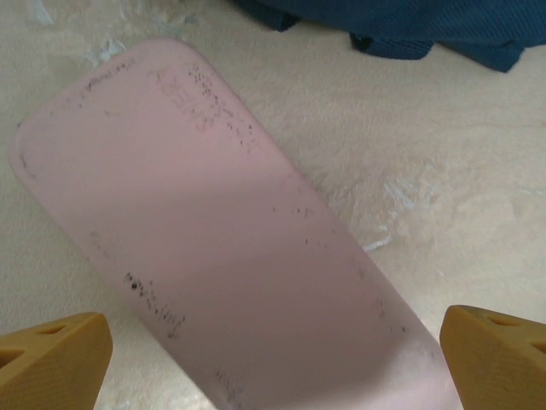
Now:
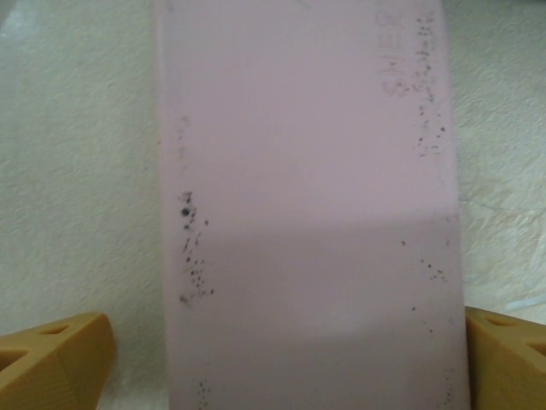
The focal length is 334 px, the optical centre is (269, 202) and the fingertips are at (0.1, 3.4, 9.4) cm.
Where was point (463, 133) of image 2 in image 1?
[284, 134]
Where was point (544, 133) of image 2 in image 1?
[344, 128]
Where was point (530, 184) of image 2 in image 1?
[340, 166]
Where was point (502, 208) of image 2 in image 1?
[323, 188]
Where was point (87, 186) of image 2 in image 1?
out of view
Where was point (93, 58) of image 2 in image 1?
out of view
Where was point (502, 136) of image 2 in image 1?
[315, 133]
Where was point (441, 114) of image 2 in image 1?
[243, 119]
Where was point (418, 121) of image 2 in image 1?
[232, 133]
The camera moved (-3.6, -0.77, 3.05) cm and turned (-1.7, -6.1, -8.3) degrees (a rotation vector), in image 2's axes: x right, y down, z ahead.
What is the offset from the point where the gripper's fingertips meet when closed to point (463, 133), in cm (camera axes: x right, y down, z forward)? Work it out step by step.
Same point in image 1: (284, 134)
Lens distortion: small
Without the rotation = (284, 134) rotated by (1.7, 6.1, 8.3) degrees = (331, 128)
Disparity in x = 331 − 463 = -132 px
Pixels from centre = 331 − 269 = 62 px
Depth = (focal length × move right − pixels from centre × move ahead) ÷ disparity = (334 × (-3.6) − 62 × 3.05) ÷ (-132) = (-1202.4 − 189.1) ÷ (-132) = -1391.5 ÷ (-132) = 10.5 cm
Right of the camera = (x − centre x) × depth ÷ focal length = (463 − 269) × 10.5 ÷ 334 = 6.1 cm
Down from the camera = (y − centre y) × depth ÷ focal length = (133 − 202) × 10.5 ÷ 334 = -2.2 cm
From the fingertips = (right, down, depth) − fingertips = (6.1, -2.2, 10.5) − (0.1, 3.4, 9.4) = (6.0, -5.6, 1.1) cm
Would closing now pinch that exact spot? no
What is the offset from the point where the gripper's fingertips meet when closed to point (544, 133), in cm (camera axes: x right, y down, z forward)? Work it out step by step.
Same point in image 1: (344, 128)
Lens distortion: small
Without the rotation = (344, 128) rotated by (1.7, 6.1, 8.3) degrees = (394, 130)
Disparity in x = 394 − 544 = -150 px
Pixels from centre = 394 − 269 = 125 px
Depth = (focal length × move right − pixels from centre × move ahead) ÷ disparity = (334 × (-3.6) − 125 × 3.05) ÷ (-150) = (-1202.4 − 381.25) ÷ (-150) = -1583.65 ÷ (-150) = 10.6 cm
Right of the camera ≈ 8.9 cm
Down from the camera ≈ -2.2 cm
From the fingertips = (right, down, depth) − fingertips = (8.9, -2.2, 10.6) − (0.1, 3.4, 9.4) = (8.8, -5.6, 1.2) cm
Would closing now pinch that exact spot? no
